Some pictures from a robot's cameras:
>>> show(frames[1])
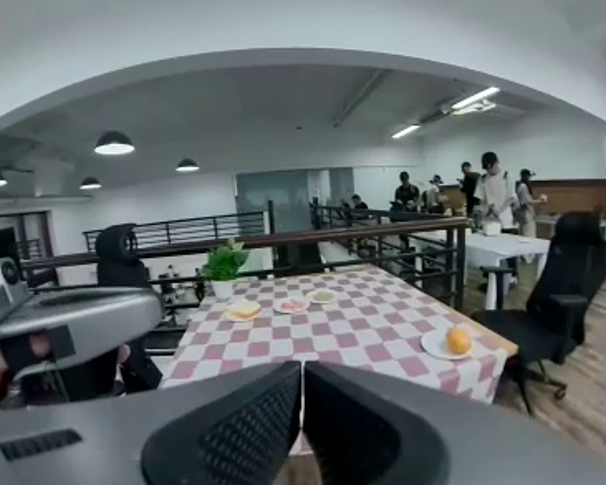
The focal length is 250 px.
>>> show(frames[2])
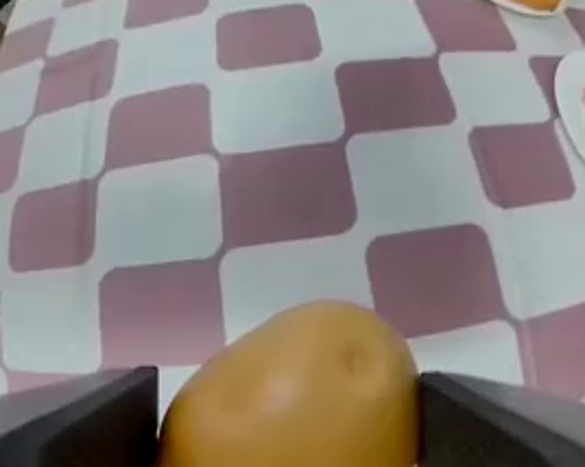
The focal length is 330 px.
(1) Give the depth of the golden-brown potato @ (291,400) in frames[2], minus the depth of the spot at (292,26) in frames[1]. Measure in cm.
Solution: -120 cm
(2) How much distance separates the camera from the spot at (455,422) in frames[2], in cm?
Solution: 7 cm
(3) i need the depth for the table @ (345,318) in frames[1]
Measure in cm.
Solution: 90 cm
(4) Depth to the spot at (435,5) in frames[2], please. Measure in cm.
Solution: 25 cm
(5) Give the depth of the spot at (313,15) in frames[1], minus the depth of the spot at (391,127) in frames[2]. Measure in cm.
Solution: 105 cm
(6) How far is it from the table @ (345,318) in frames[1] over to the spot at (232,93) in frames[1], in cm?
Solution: 451 cm
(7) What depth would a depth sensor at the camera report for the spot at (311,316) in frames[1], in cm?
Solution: 93 cm
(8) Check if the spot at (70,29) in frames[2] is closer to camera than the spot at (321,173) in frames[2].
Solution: no
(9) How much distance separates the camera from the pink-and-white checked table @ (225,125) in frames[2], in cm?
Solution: 23 cm
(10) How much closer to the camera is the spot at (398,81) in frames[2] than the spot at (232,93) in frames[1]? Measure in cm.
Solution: 375 cm
